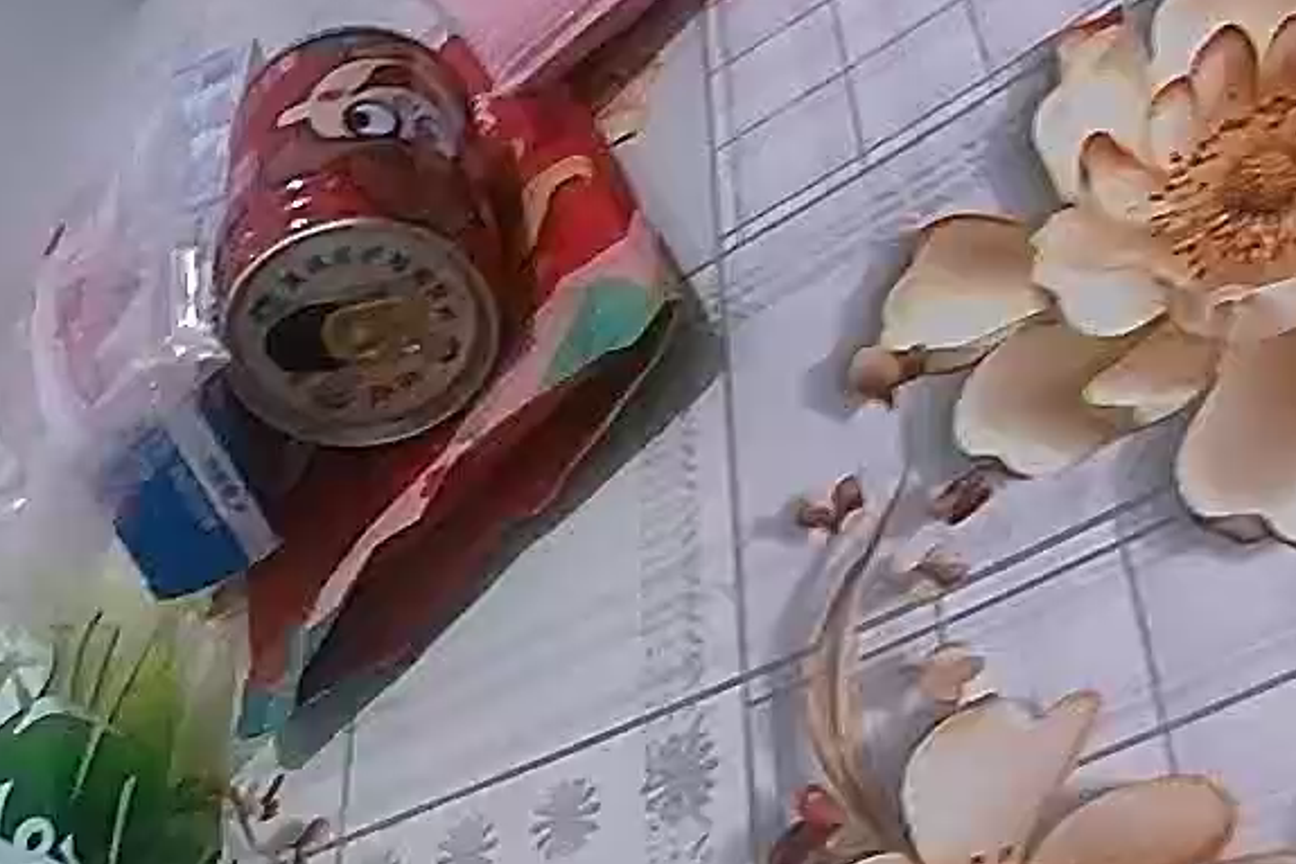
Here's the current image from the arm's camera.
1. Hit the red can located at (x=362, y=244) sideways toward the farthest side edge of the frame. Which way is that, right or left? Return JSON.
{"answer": "right"}
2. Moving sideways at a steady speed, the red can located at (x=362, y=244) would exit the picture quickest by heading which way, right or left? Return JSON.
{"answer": "left"}
